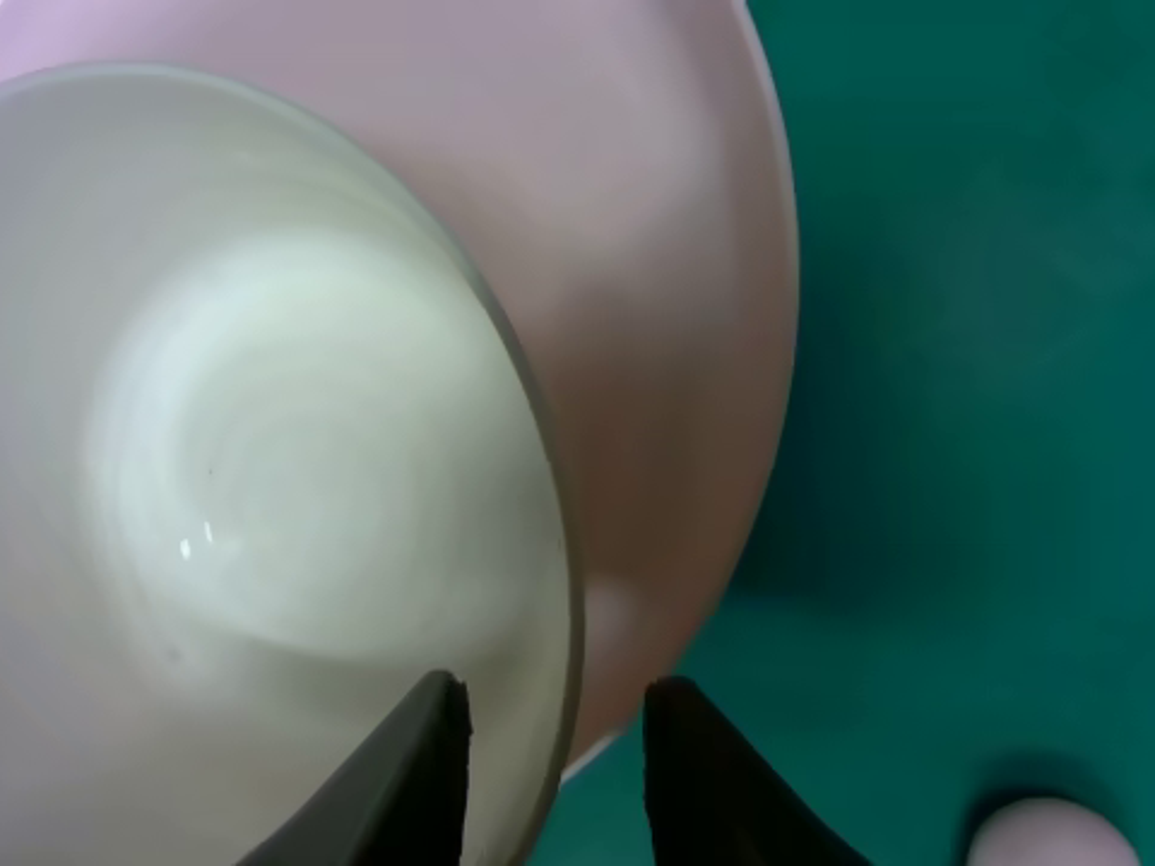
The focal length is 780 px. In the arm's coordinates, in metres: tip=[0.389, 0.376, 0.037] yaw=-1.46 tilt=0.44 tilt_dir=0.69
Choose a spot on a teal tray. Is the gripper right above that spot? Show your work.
Teal tray: at (1011, 614)
Where the gripper would land: (605, 631)
Gap right in the image ≈ 0.061 m
Gap up in the image ≈ 0.007 m
Image right, in the arm's axes = (cos(yaw), sin(yaw)) = (cos(-1.46), sin(-1.46)) = (0.111, -0.994)
Image up, in the arm's axes = (-sin(yaw), cos(yaw)) = (0.994, 0.111)
Move = gap right * image right + gap up * image up = 0.061 * (0.111, -0.994) + 0.007 * (0.994, 0.111) = (0.014, -0.060) m
Target = tip + move = (0.389, 0.376) + (0.014, -0.060) = (0.403, 0.316) m
Length of the move = sqrt(0.014^2 + (-0.060)^2) = 0.062 m
Lined up (within 0.02 m)? 0.062 >= 0.02, so no
